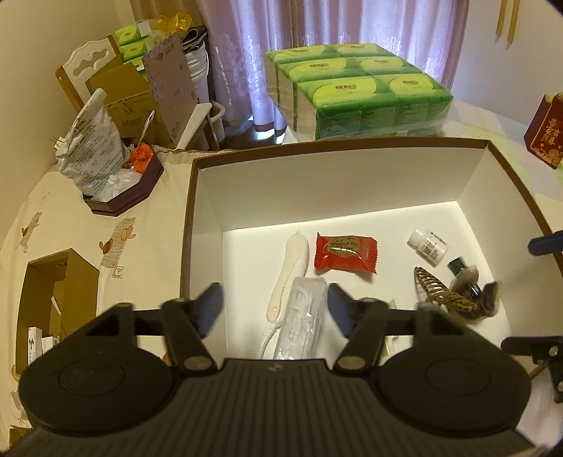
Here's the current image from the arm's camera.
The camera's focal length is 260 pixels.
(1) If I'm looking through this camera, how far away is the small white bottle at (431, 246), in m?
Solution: The small white bottle at (431, 246) sits about 0.262 metres away.
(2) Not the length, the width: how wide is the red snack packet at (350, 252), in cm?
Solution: Around 3.6 centimetres across.
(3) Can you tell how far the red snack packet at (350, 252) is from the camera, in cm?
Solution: It's roughly 25.8 centimetres from the lens.
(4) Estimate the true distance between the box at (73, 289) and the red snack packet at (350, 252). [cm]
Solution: Looks like 61.2 centimetres.
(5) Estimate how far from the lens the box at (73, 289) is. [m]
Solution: Around 0.474 metres.
